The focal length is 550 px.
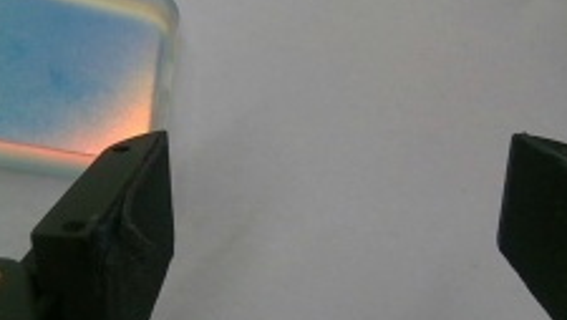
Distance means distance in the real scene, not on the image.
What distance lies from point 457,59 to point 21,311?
0.22 meters

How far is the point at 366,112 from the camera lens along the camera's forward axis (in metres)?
0.21

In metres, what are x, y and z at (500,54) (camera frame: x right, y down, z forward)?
(0.103, -0.050, 0.260)

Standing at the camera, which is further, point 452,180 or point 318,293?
point 452,180

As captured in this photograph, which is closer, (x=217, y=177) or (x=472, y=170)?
(x=217, y=177)

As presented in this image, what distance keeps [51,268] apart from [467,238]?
0.533ft

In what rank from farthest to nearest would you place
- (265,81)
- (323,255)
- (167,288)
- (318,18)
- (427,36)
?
(427,36) > (318,18) > (265,81) > (323,255) > (167,288)

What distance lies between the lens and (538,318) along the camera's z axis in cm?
19.4

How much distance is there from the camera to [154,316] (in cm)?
14.8

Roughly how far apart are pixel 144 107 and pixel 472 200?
0.414ft

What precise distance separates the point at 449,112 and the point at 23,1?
166 mm

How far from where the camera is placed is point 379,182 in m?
0.20

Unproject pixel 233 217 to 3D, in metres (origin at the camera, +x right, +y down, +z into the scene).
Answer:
(-0.016, 0.018, 0.171)

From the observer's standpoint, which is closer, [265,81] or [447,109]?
[265,81]

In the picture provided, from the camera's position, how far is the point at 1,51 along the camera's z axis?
0.555 feet

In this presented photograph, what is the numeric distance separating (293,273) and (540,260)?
8.8 cm

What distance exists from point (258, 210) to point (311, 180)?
0.02 metres

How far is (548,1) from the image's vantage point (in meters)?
0.30

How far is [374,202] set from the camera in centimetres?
19.2

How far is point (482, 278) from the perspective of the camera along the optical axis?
7.62 inches

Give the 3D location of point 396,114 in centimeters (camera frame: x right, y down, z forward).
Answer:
(4.5, -1.8, 21.7)

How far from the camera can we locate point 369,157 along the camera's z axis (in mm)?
202

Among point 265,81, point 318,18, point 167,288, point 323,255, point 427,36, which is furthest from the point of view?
point 427,36
